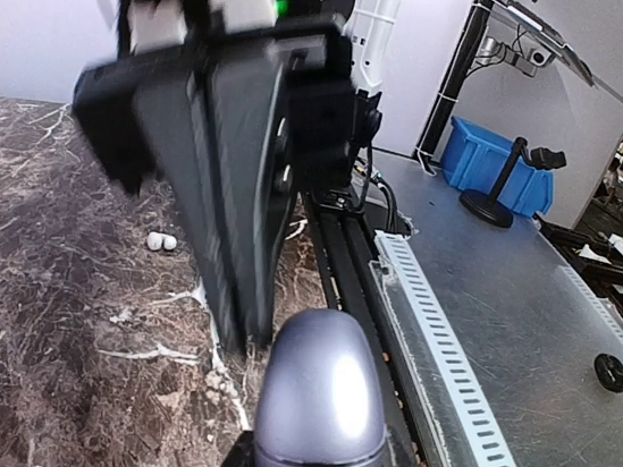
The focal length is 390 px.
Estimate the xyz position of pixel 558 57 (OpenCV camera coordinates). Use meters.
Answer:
(0.552, -0.396, 0.689)

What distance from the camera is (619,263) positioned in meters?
0.694

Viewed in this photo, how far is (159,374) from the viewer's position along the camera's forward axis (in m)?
0.234

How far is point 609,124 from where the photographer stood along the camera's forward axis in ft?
3.329

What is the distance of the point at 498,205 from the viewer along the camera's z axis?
0.681m

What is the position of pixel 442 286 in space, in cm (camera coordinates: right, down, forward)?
(14.7, 5.9, 42.0)

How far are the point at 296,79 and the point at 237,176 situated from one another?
59 millimetres

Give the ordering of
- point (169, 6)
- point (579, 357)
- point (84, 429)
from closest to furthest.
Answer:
point (169, 6) → point (84, 429) → point (579, 357)

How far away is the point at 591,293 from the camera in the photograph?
1.757ft

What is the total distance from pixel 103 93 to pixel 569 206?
4.820 feet

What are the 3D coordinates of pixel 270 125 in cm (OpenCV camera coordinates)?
(-1.1, -2.9, 10.0)

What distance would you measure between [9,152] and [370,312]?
48.3 centimetres

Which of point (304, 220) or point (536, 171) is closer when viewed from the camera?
point (304, 220)

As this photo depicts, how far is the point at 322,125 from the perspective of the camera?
0.475 ft

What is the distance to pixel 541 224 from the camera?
0.699 metres

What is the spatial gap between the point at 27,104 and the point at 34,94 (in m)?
0.122

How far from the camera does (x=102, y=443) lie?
0.590 ft

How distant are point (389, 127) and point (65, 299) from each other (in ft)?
2.220

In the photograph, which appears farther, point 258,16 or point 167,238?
point 167,238

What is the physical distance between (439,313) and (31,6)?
84.8 centimetres

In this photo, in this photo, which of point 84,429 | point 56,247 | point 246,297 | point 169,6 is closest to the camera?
point 246,297

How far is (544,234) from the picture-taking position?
0.682 metres
